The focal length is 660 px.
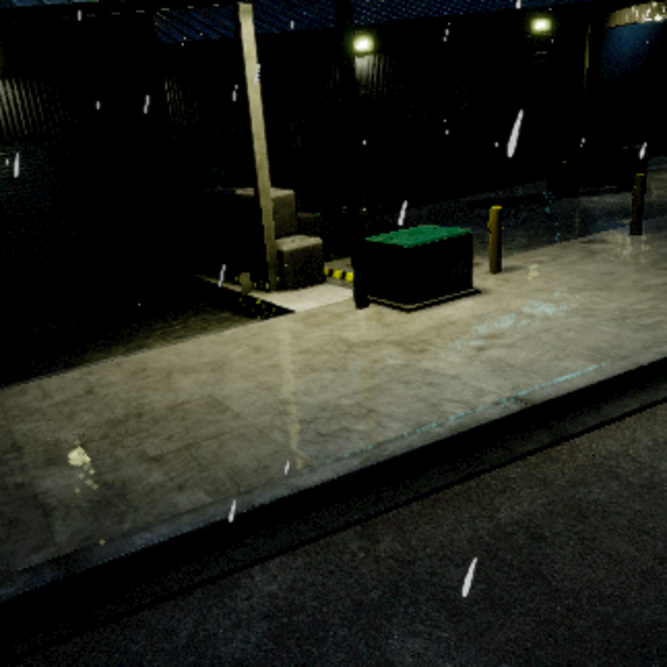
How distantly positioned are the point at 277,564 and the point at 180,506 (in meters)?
1.09

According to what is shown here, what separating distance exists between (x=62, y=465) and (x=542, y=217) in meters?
15.5

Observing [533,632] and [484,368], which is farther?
[484,368]

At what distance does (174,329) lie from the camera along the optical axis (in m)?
14.2

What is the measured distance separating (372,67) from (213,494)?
1017 inches

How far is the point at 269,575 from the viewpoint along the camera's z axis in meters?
5.26

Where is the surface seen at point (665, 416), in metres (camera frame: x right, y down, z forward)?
(3.41, 0.92, 7.65)

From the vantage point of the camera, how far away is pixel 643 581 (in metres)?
5.10

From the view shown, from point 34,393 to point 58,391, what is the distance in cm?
39

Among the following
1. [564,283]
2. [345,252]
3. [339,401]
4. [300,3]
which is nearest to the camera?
[339,401]

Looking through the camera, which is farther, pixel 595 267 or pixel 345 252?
pixel 345 252

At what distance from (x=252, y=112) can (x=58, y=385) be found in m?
6.95

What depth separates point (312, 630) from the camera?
4.64 meters

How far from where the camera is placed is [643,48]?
33771mm

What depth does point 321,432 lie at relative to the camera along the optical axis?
23.5 feet

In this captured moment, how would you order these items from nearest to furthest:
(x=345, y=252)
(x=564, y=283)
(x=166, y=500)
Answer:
(x=166, y=500)
(x=564, y=283)
(x=345, y=252)

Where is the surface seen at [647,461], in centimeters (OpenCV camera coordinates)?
(288, 124, 675)

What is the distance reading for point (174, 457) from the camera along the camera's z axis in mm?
6789

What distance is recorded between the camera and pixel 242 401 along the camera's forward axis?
26.7 ft

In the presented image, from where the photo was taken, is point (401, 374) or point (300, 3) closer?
point (401, 374)

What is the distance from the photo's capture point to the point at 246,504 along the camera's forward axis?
18.9 ft

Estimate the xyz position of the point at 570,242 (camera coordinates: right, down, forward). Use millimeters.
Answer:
(4756, -1785, 15076)

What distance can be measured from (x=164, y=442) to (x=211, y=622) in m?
2.78
